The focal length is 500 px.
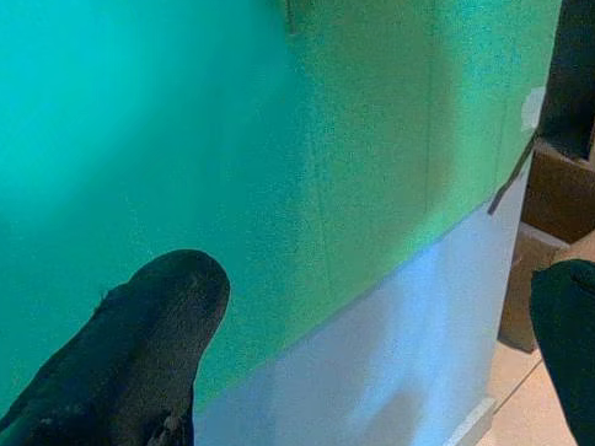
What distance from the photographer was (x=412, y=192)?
0.426 meters

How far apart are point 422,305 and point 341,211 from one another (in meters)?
0.207

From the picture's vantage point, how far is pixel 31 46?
20.2 centimetres

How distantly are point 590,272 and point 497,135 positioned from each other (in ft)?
1.462

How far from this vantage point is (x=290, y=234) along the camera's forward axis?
34.2 cm

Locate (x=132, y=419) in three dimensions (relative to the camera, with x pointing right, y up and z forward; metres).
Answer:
(-0.021, -0.025, 0.065)

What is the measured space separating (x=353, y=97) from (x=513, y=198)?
343 millimetres

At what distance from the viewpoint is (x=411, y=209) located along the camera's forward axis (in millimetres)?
435

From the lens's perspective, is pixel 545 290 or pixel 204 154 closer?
pixel 545 290

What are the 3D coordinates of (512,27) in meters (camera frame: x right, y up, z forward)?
(0.188, 0.171, 0.437)

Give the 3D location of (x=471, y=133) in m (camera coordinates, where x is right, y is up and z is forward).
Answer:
(0.159, 0.082, 0.456)

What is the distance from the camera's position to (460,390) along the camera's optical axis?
0.729m

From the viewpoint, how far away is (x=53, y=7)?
202 millimetres

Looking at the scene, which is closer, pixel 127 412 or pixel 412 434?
pixel 127 412

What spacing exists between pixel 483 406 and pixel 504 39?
61.8 centimetres

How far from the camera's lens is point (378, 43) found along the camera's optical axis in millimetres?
329

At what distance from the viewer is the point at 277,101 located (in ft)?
0.958

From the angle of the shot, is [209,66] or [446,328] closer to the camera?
[209,66]

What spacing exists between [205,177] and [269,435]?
0.835 feet

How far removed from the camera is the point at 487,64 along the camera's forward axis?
430mm

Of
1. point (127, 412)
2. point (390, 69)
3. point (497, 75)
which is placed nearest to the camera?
point (127, 412)

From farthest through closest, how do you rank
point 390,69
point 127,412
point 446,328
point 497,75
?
point 446,328 > point 497,75 > point 390,69 > point 127,412

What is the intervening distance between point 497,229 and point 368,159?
296 millimetres
